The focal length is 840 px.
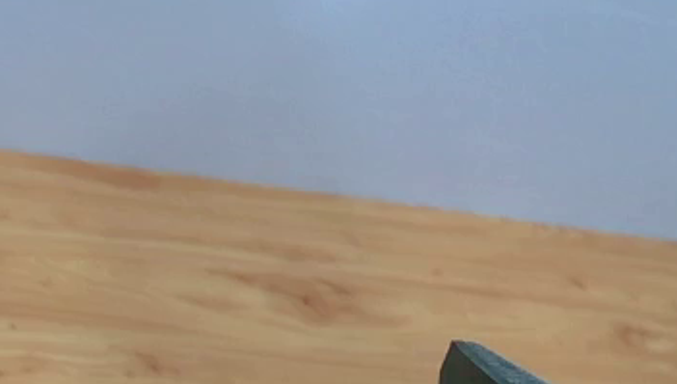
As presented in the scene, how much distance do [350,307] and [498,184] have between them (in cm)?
23.3

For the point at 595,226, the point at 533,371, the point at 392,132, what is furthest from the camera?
the point at 595,226

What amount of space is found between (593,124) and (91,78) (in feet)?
1.549

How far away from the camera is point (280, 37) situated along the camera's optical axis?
0.733 metres

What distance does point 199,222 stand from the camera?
2.491 ft

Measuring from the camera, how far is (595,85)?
0.813 metres

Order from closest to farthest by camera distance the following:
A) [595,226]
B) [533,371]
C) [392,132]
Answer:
[533,371], [392,132], [595,226]

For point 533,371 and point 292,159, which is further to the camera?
point 292,159

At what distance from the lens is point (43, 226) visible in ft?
2.287

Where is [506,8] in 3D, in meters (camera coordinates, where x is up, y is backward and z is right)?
(0.153, -0.748, 0.138)

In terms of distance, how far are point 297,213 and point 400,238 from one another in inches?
4.02

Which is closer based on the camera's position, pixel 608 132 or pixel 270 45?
pixel 270 45

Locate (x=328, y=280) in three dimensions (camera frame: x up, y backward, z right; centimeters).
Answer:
(-8.0, -74.9, -1.1)

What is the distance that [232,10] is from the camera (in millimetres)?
710

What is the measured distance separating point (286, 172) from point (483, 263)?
0.209 meters

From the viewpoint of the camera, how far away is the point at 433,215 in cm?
87.2

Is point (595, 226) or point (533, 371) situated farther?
point (595, 226)

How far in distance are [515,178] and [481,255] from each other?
3.55 inches

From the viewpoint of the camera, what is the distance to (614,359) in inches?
30.61

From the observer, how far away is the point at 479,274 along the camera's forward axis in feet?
2.678

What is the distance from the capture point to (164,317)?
25.93 inches

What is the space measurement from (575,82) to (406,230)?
20.4 centimetres

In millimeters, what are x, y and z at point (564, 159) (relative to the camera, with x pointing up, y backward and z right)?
(30, -863, 216)
